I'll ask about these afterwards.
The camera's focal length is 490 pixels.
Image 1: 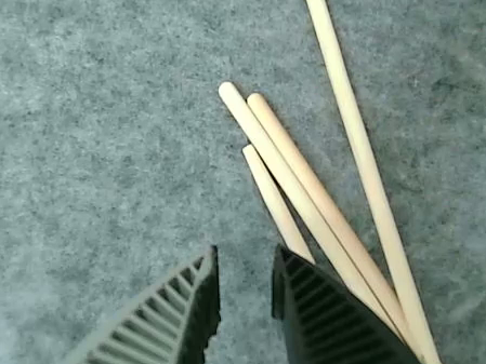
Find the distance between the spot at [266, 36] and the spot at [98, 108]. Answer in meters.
0.061 metres.

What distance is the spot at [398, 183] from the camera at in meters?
0.158 metres.

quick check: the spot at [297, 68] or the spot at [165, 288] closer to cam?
The spot at [165, 288].

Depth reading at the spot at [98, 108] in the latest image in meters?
0.166 metres.

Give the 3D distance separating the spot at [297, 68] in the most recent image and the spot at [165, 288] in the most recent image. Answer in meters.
0.090 metres.

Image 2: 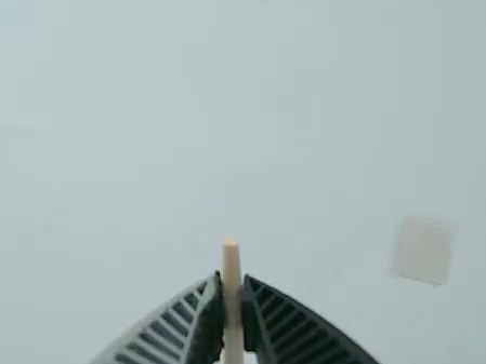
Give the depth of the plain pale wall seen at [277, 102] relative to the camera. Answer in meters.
0.427 metres.

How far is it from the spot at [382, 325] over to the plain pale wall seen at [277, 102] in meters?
0.220 metres.

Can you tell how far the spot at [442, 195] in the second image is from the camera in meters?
0.425 metres.

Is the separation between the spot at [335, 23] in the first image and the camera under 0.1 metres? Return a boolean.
False

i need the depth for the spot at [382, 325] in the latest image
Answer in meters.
0.426 metres.

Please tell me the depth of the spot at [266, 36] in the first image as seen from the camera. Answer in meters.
0.168 metres.

